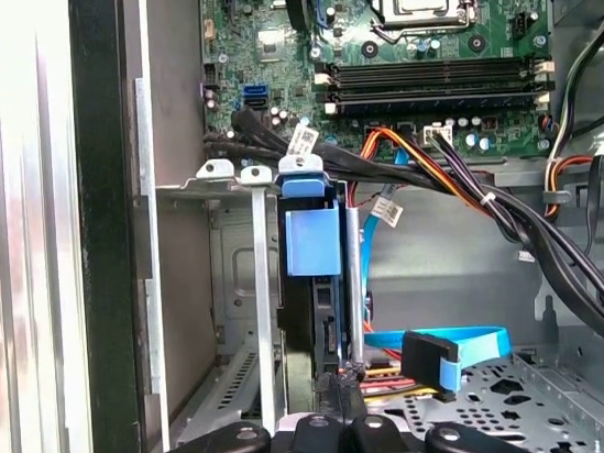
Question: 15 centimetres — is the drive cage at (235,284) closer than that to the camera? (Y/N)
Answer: N

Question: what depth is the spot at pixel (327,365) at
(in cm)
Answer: Depth: 17.8 centimetres.

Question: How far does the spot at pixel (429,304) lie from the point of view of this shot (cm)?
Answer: 32.4 centimetres, roughly.

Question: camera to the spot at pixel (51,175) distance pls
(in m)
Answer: That's 0.343 metres.

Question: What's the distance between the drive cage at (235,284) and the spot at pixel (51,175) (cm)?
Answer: I get 17.0 centimetres.

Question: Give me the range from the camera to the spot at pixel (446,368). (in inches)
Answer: It's 4.6 inches away.

